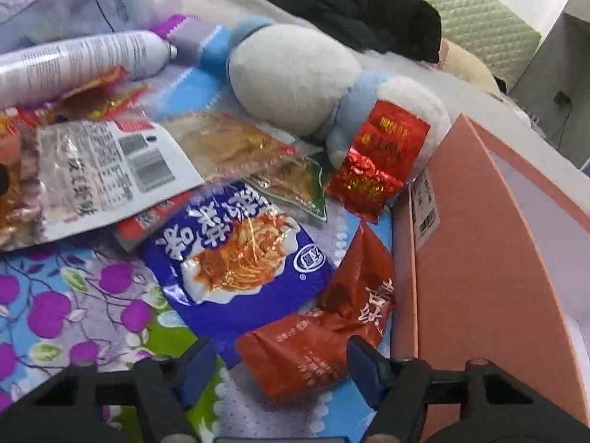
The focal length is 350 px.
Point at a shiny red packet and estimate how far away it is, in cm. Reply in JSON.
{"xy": [389, 141], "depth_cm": 27.3}
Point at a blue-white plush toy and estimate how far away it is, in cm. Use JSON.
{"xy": [293, 78], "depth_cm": 27.6}
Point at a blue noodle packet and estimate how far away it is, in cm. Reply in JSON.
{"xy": [235, 264], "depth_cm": 20.4}
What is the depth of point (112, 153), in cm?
20.4
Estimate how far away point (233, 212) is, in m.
0.216
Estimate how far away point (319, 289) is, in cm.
21.2
